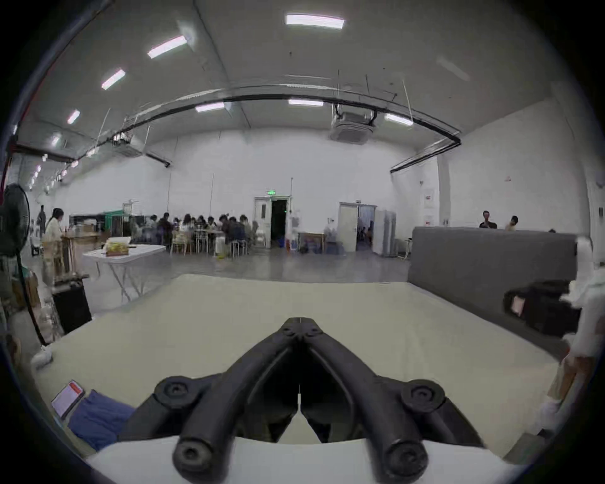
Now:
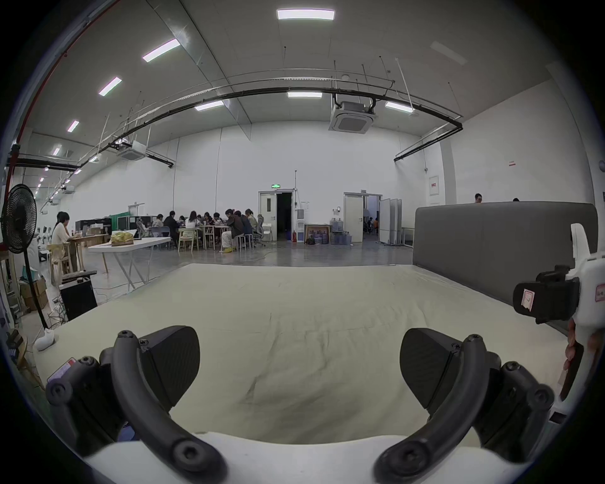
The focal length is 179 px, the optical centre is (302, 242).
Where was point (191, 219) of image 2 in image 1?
[185, 222]
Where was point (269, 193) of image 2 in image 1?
[264, 199]
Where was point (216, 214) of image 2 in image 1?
[210, 218]
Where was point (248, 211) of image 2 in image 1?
[242, 217]
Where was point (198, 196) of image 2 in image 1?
[193, 198]
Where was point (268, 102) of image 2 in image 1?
[269, 108]
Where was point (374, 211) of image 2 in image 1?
[368, 221]
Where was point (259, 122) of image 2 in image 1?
[258, 127]
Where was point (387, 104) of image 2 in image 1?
[387, 116]
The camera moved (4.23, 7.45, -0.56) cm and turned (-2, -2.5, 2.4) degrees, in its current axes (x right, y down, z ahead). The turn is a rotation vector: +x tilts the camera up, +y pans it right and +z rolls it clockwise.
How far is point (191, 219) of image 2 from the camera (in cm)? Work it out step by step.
Same point in image 1: (185, 222)
Lens distortion: too large to triangulate
Depth ≈ 473.3 cm
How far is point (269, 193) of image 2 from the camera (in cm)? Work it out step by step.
Same point in image 1: (264, 199)
Lens distortion: small
Without the rotation = (264, 199) rotated by (2, 2.5, -2.4) degrees = (270, 194)
Shift in x = 270 - 269 = 1 px, too small to triangulate
Depth ≈ 731.5 cm
